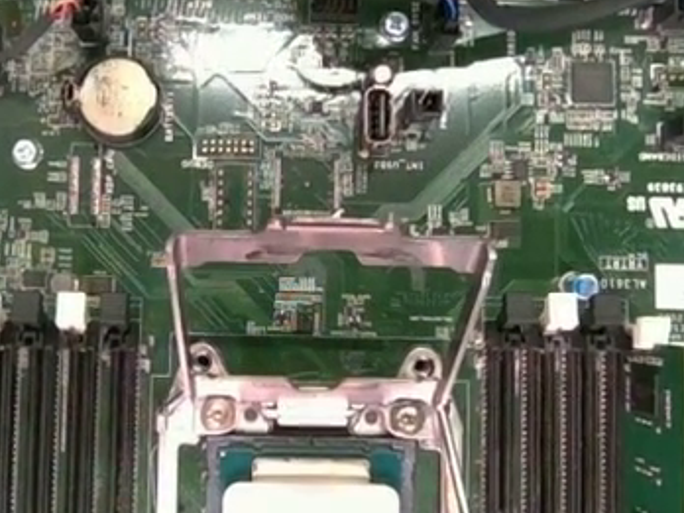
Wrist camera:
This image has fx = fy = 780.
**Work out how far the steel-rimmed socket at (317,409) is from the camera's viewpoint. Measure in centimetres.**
Looks like 19.2 cm.

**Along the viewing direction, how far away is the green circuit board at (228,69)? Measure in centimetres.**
The depth is 20.1 cm.

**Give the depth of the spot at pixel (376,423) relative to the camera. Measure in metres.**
That's 0.193 m.

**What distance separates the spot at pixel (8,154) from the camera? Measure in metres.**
Depth: 0.193 m.

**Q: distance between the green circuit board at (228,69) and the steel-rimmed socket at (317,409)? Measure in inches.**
Roughly 3.5 in.

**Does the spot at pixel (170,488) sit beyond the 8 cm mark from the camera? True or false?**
True.

